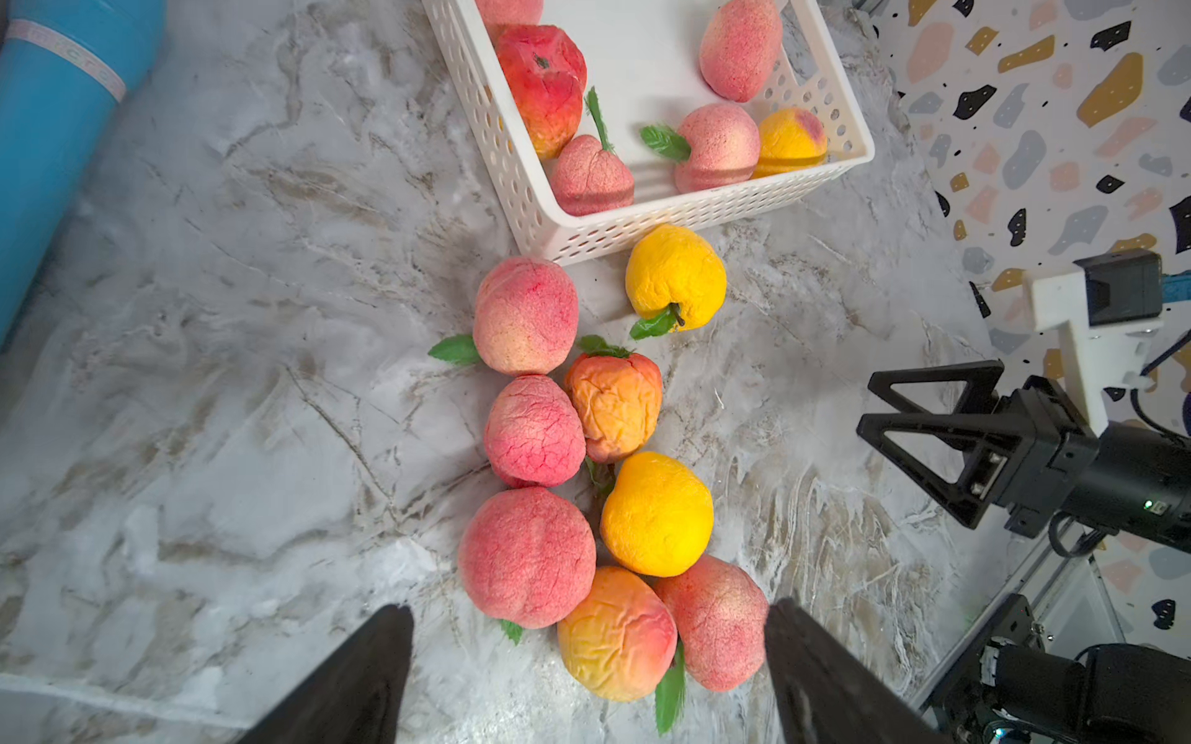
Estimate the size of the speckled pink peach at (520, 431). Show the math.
True span ≈ 5.3 cm
Endpoints: (484, 433), (582, 429)
Span in the image = √((582 - 484)² + (433 - 429)²) = 98 px
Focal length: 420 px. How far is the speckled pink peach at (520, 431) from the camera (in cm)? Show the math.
Distance = focal length · true span / span in the image = 420 · 5.3 / 98 = 22.7 cm
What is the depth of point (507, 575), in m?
0.204
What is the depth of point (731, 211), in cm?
35.3
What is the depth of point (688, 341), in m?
0.354
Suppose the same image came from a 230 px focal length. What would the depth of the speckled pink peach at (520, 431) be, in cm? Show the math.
Distance = focal length · true span / span in the image = 230 · 5.3 / 98 = 12.4 cm
